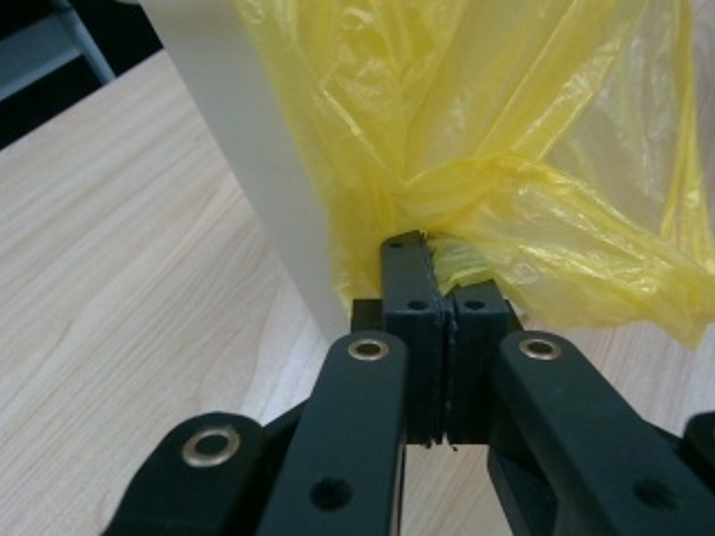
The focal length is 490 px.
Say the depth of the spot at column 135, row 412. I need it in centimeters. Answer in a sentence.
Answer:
The distance between the lens and the spot at column 135, row 412 is 21.3 cm.
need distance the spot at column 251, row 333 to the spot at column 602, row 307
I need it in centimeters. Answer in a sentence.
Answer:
Going straight from the spot at column 251, row 333 to the spot at column 602, row 307 covers 16.2 cm.
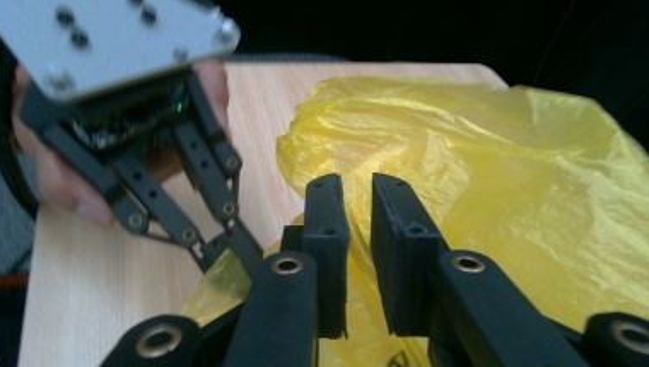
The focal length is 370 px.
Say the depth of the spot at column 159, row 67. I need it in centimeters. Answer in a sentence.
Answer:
The distance between the lens and the spot at column 159, row 67 is 11.3 cm.
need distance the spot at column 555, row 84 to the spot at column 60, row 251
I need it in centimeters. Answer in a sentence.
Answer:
Going straight from the spot at column 555, row 84 to the spot at column 60, row 251 covers 157.5 cm.
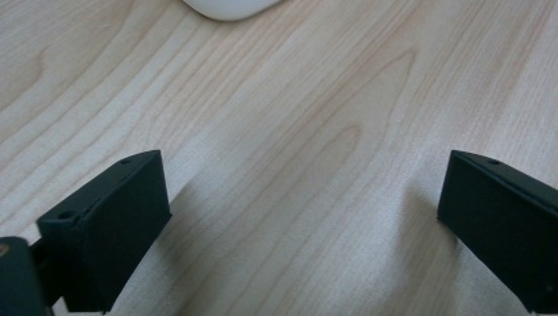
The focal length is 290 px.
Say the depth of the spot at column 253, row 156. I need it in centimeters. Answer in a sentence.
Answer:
The distance between the lens and the spot at column 253, row 156 is 10.5 cm.
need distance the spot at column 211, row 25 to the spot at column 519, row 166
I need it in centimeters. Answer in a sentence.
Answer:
Going straight from the spot at column 211, row 25 to the spot at column 519, row 166 covers 13.9 cm.
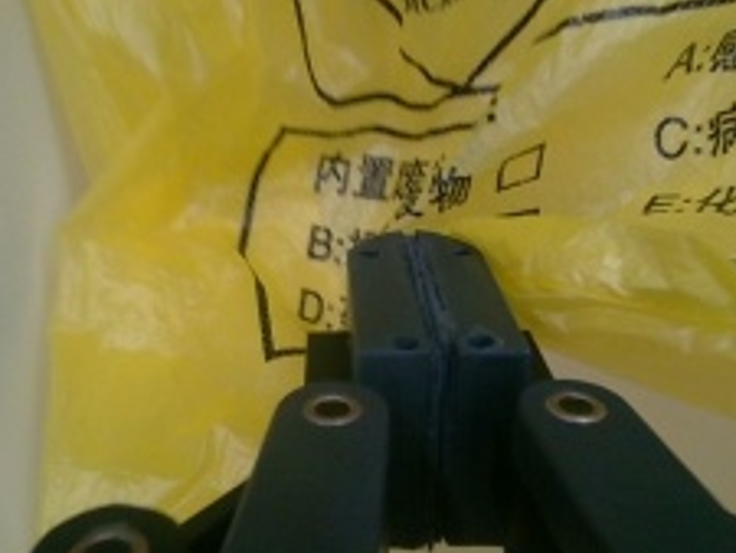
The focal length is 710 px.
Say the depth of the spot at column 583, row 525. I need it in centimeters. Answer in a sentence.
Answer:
The distance between the lens and the spot at column 583, row 525 is 5.6 cm.
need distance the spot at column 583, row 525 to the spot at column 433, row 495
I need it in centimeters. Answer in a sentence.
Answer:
Going straight from the spot at column 583, row 525 to the spot at column 433, row 495 covers 2.8 cm.
